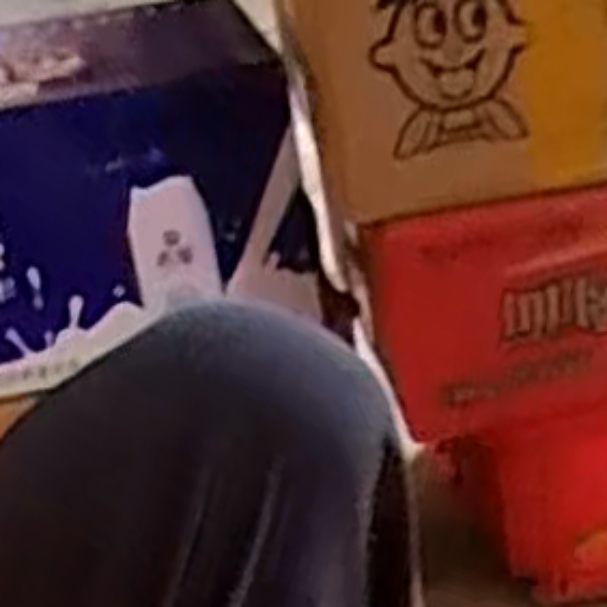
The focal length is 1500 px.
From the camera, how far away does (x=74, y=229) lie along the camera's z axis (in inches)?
34.66

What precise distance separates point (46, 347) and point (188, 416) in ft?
1.53

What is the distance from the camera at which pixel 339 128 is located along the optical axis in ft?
2.86

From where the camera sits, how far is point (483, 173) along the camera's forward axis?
0.83m

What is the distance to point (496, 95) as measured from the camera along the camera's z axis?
2.664ft

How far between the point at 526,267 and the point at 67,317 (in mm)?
268

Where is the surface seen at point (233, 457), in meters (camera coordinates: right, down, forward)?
(-0.020, 0.044, 0.429)

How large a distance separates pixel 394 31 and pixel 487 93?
0.07 m

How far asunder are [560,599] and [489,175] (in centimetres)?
31.1

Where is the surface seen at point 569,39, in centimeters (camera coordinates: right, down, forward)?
(14.0, -13.9, 78.4)

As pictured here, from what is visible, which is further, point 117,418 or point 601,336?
point 601,336

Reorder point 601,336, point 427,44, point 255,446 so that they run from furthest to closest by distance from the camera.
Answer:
point 601,336 > point 427,44 > point 255,446

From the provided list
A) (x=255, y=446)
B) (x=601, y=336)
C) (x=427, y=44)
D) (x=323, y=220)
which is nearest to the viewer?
(x=255, y=446)

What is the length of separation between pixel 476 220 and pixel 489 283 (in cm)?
3.9

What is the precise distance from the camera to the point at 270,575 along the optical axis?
1.410 feet

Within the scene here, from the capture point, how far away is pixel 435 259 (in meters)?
0.84

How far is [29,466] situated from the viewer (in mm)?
469

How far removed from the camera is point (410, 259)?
832 mm

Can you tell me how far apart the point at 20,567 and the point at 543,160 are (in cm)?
45.6

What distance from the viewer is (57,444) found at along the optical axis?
46.4 cm

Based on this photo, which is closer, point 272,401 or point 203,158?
point 272,401

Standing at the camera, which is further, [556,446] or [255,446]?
[556,446]

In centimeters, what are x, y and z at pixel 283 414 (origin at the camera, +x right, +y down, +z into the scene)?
(-0.6, 3.2, 42.7)
